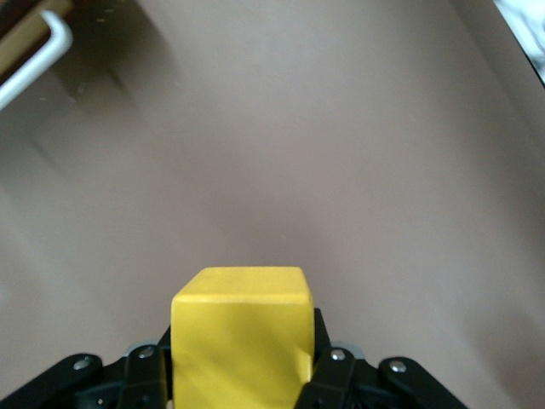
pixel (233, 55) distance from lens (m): 0.48
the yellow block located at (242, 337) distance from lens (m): 0.12
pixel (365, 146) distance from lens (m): 0.48
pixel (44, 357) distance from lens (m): 0.59
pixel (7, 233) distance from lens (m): 0.55
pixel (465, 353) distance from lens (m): 0.52
